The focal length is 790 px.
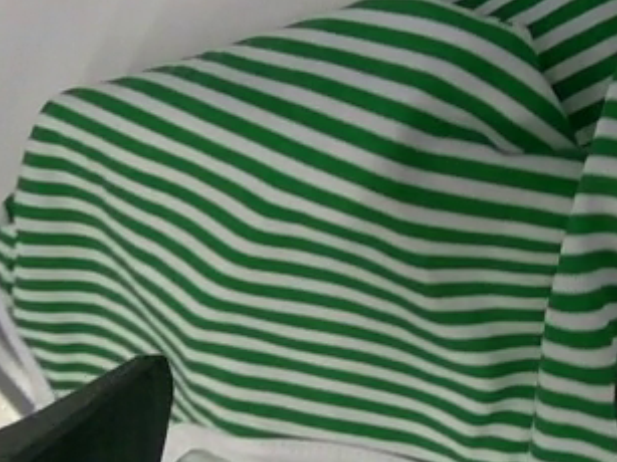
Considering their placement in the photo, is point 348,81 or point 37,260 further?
point 37,260

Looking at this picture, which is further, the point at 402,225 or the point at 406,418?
the point at 406,418

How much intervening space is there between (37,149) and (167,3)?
7.5cm

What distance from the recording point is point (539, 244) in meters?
0.201

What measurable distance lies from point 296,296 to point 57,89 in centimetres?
16.0

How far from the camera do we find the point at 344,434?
261 mm

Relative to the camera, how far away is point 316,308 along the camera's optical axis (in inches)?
9.54

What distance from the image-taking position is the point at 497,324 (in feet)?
0.716

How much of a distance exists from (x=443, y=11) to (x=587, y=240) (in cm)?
7.2

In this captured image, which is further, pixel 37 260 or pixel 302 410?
pixel 37 260

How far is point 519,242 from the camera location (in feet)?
0.666

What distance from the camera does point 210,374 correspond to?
268 millimetres

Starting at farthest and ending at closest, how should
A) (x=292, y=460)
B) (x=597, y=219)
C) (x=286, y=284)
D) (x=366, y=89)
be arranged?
(x=292, y=460)
(x=286, y=284)
(x=366, y=89)
(x=597, y=219)

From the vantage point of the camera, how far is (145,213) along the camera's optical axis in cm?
26.9

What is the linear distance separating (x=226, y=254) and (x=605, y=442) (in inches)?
4.94

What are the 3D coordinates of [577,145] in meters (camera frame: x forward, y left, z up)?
(0.203, -0.071, 0.023)

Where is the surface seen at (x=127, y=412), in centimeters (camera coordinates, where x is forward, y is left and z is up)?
(13.0, 2.9, -2.9)

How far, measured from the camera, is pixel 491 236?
8.08 inches

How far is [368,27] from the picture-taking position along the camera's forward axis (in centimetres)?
22.0

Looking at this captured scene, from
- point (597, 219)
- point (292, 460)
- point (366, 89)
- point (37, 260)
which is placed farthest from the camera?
point (37, 260)

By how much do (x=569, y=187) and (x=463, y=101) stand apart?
0.035m

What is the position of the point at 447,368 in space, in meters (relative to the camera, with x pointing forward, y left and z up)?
(0.234, -0.042, -0.042)

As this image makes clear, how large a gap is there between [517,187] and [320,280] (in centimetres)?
6.8
